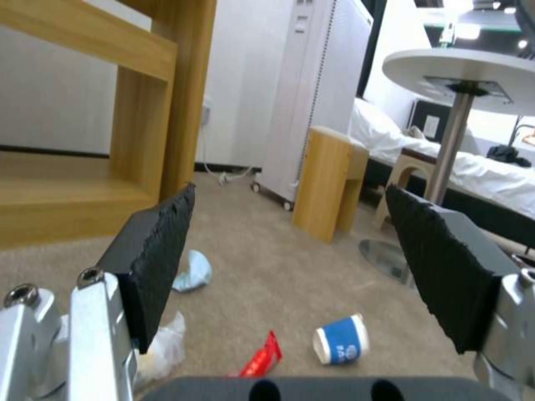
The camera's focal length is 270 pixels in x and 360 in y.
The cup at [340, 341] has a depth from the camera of 65.1 cm.
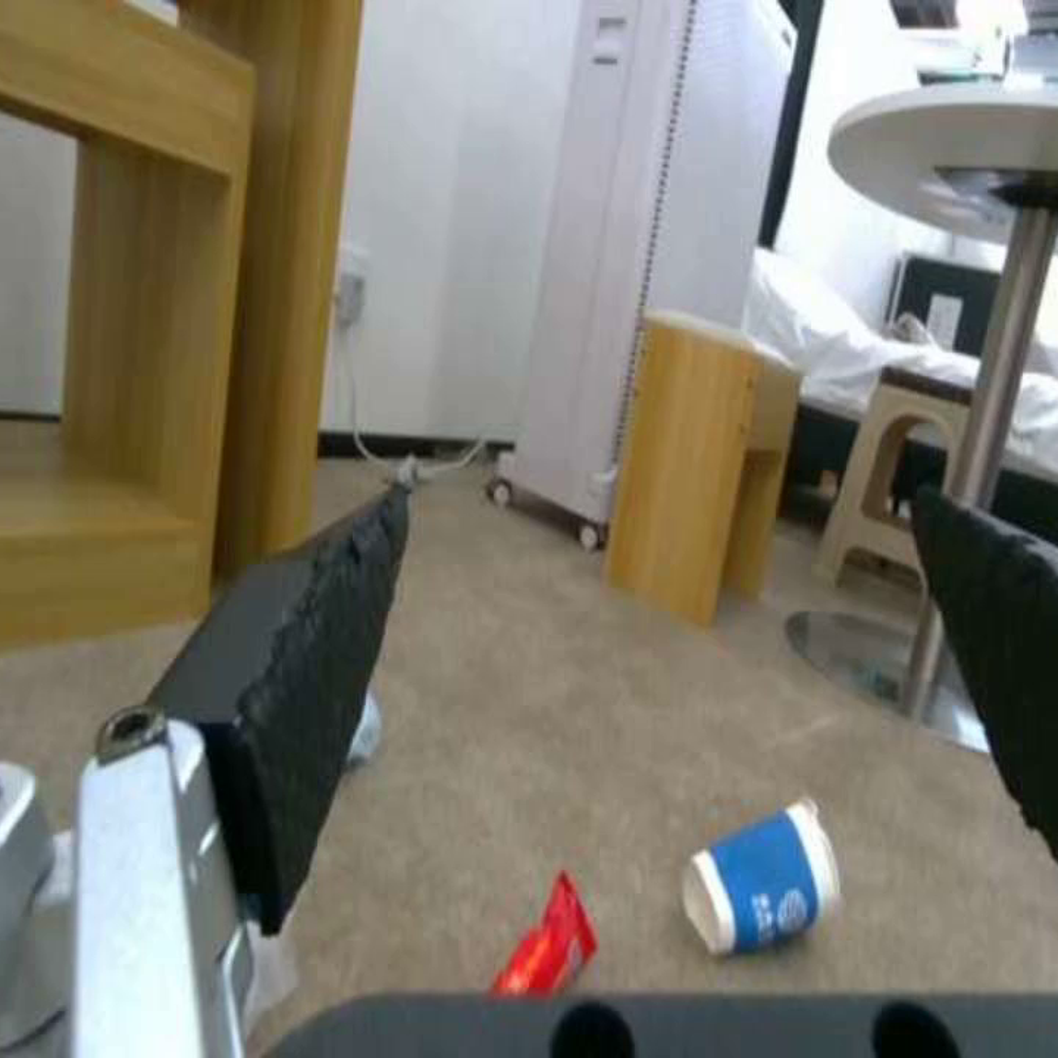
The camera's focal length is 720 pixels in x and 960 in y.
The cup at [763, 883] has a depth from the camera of 60.3 cm.
